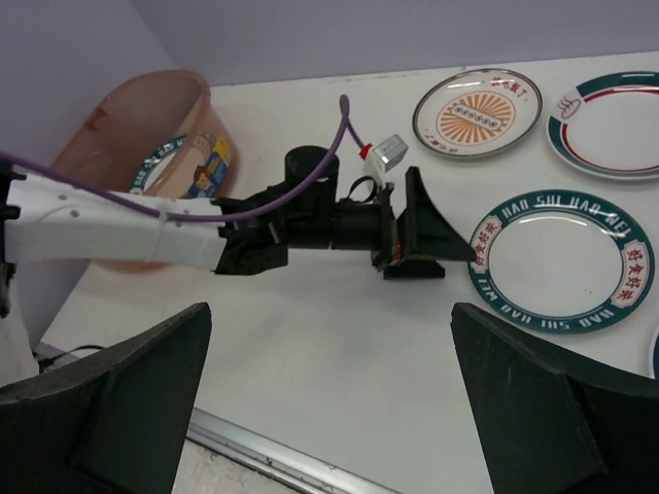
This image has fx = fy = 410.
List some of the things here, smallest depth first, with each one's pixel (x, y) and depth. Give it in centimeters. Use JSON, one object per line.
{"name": "green rimmed white plate", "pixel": [551, 260], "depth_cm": 50.3}
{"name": "green rimmed white plate", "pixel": [607, 126], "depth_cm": 57.4}
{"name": "orange patterned white plate", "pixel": [479, 112], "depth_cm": 66.9}
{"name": "pink plastic bin", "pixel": [161, 134], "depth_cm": 91.8}

